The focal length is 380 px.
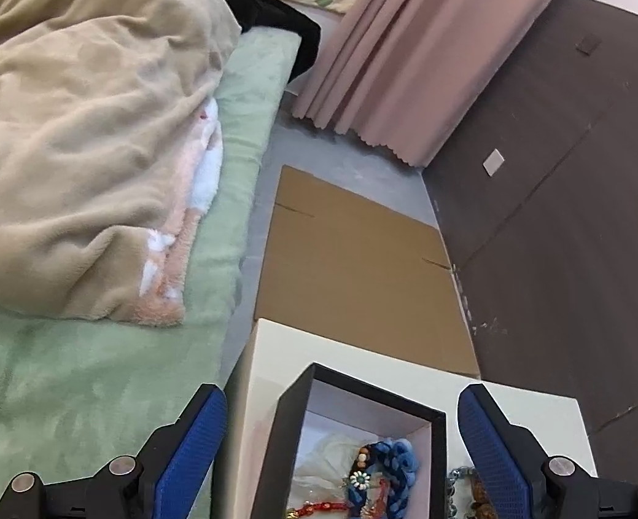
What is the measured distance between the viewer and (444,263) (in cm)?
132.8

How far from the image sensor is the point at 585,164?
86.3 cm

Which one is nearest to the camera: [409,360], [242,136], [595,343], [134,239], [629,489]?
[629,489]

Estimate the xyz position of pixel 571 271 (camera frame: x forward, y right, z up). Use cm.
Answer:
(82.6, 65.5, -1.9)

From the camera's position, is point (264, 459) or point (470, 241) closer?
point (264, 459)

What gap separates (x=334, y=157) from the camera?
150.8cm

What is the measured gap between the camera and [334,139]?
1624 millimetres

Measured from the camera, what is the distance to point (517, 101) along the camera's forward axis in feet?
4.01

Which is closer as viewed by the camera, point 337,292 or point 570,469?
point 570,469

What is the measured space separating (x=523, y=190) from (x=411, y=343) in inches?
24.82

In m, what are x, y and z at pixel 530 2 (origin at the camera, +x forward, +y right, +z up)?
(1.068, 0.806, 1.047)

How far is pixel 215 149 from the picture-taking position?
413 mm

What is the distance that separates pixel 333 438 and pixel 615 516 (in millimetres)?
213

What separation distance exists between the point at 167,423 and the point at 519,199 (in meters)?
1.20

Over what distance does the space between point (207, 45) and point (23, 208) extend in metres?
0.37

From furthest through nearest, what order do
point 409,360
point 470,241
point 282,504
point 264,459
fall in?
point 470,241
point 409,360
point 264,459
point 282,504

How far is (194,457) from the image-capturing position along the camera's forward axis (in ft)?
0.27

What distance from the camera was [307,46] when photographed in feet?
3.55

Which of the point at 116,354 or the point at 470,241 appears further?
the point at 470,241

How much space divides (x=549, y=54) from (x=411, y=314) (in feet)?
3.72

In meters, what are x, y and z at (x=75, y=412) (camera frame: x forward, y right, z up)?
(0.183, -0.151, -0.089)

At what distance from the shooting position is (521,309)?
958mm

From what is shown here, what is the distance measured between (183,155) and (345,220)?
0.91 meters
